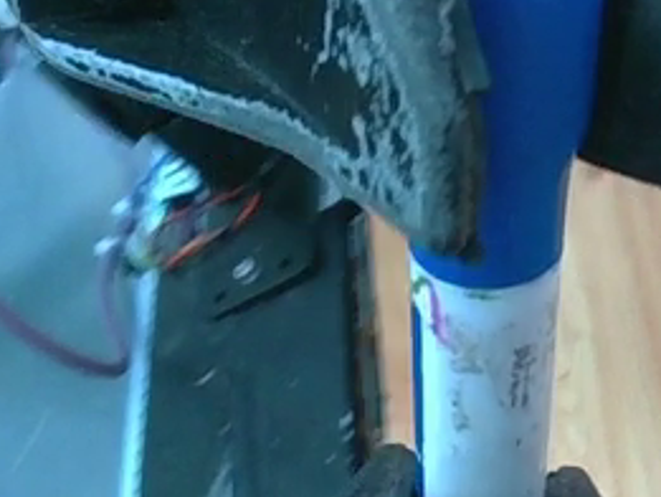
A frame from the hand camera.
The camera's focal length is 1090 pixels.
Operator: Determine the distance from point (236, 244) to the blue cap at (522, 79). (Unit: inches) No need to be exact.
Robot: ~19 inches.
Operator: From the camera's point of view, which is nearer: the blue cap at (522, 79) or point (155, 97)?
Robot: The blue cap at (522, 79).
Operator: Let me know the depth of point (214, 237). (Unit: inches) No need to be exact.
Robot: ~23 inches.
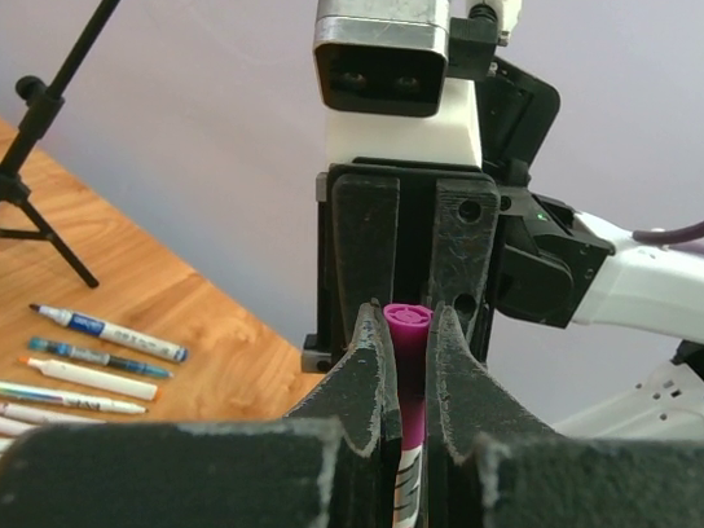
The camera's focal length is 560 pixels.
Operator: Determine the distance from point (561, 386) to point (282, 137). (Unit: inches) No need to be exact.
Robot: ~19 inches.
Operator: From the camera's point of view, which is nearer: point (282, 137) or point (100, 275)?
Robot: Point (100, 275).
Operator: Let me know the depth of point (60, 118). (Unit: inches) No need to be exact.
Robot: ~30 inches.
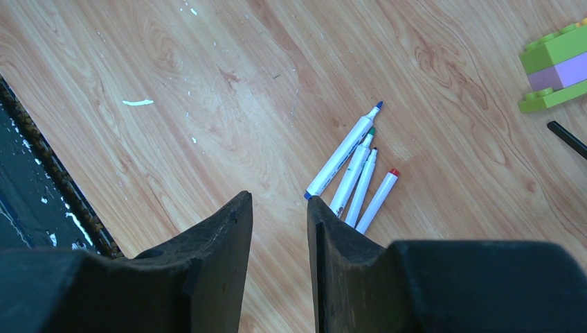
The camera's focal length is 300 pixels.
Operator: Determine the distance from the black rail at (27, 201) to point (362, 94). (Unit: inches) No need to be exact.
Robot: ~15 inches.
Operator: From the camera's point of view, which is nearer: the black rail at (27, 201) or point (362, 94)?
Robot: Point (362, 94).
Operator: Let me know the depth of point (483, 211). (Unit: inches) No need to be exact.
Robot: ~11 inches.
